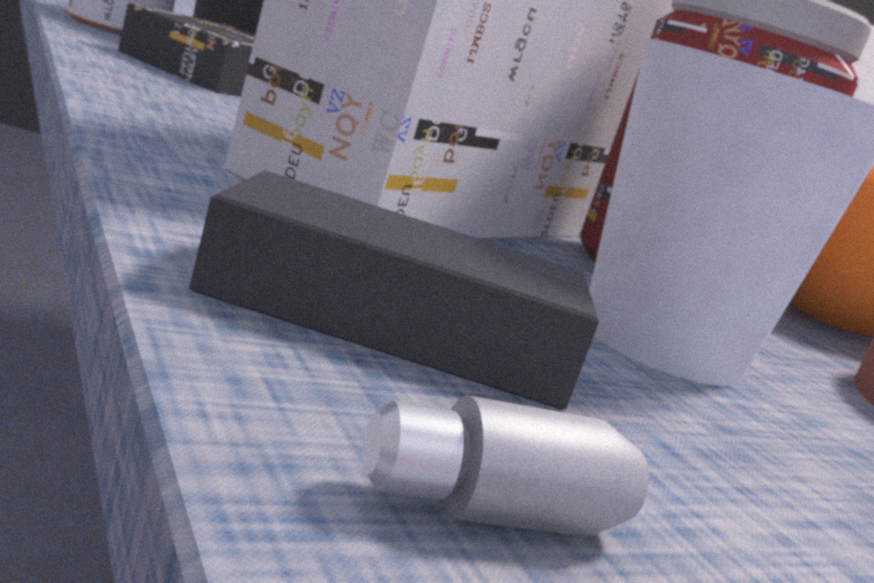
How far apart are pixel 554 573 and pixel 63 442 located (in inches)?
49.55

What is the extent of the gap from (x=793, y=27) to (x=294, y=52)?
16.9 centimetres

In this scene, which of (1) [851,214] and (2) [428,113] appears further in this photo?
(1) [851,214]

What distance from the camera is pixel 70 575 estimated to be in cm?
101.6

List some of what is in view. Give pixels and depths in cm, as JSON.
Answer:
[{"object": "cup", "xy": [720, 208], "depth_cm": 23.1}]

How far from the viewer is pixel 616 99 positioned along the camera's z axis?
0.38 meters

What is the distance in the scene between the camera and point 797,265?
0.24 meters

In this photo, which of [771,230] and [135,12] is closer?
[771,230]

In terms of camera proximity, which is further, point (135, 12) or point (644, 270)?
point (135, 12)

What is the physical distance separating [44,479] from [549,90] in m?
1.05

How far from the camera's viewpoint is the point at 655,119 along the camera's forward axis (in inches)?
9.41

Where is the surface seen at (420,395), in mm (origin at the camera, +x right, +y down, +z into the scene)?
(-3, 21, 183)

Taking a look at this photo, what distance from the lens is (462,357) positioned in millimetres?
197

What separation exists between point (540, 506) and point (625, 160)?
0.14 metres

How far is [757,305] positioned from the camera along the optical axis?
24.2 centimetres

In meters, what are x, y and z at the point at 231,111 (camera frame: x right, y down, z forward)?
(-0.100, -0.087, 0.440)

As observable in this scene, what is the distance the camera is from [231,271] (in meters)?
0.20

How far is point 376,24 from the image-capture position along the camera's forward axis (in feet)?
0.90
